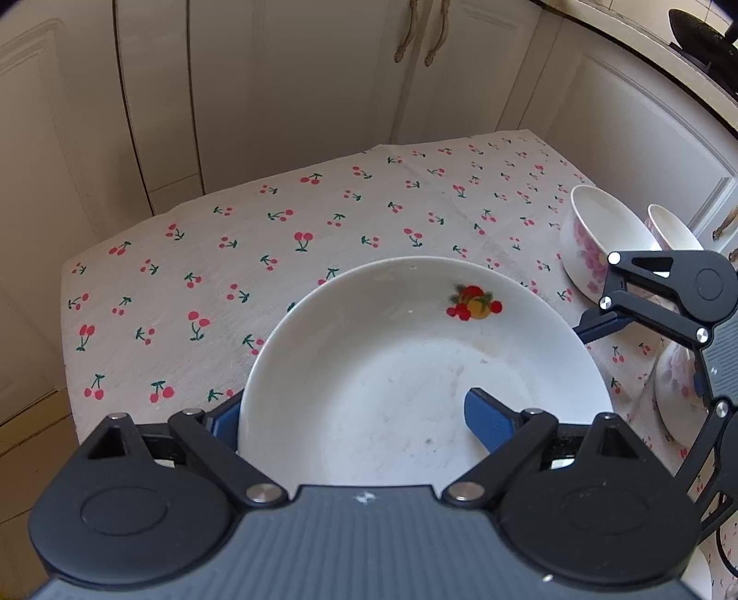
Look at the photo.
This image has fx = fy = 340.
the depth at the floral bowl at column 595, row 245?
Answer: It's roughly 7.4 inches from the lens.
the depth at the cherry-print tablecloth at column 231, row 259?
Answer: It's roughly 7.7 inches from the lens.
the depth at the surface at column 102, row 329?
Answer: It's roughly 6.1 inches from the lens.
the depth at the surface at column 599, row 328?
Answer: It's roughly 6.2 inches from the lens.
